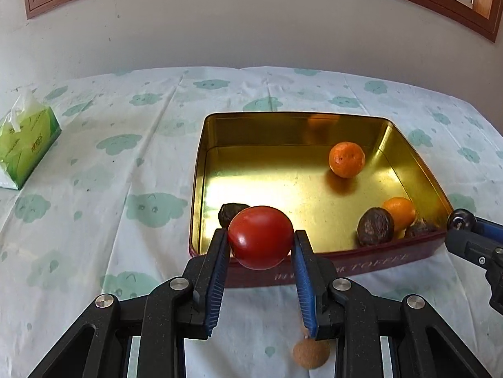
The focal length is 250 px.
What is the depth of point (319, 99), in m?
0.421
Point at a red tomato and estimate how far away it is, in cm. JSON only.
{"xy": [261, 232], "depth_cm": 10.5}
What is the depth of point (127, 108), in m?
0.373
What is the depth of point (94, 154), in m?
0.286
